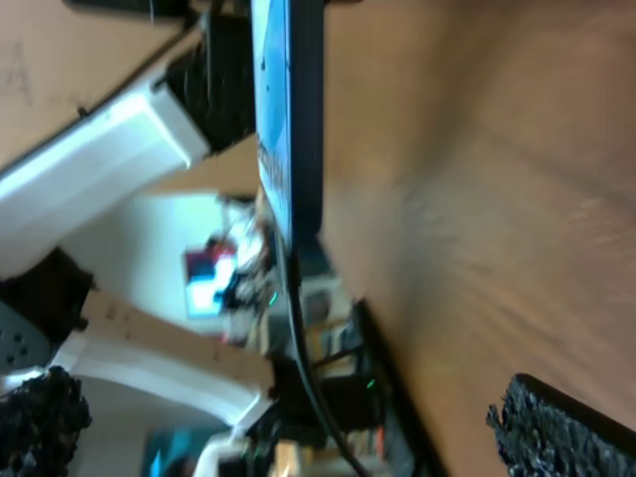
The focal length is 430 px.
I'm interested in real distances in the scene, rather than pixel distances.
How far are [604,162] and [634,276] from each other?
0.056 m

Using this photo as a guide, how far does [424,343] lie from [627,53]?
0.294m

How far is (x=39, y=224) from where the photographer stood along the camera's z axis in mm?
283

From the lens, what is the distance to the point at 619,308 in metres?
0.210

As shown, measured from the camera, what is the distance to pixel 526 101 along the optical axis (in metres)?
0.264

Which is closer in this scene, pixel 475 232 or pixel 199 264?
pixel 475 232

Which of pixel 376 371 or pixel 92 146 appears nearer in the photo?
pixel 92 146

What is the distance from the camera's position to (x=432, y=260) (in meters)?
0.397

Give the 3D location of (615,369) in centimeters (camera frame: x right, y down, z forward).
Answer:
(14.4, 6.3, 21.4)

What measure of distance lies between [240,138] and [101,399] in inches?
181.48

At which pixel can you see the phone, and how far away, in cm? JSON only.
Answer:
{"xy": [281, 119], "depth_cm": 9.3}

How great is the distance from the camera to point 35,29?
722mm

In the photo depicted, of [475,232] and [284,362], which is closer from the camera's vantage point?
[475,232]

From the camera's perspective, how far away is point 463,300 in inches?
13.74

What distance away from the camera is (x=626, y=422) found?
210 mm

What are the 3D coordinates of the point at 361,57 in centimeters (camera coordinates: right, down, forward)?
(5.5, -23.6, 56.2)

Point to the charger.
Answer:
[298,330]

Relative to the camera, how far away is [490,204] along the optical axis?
0.306 meters

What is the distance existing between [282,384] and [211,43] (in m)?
0.322
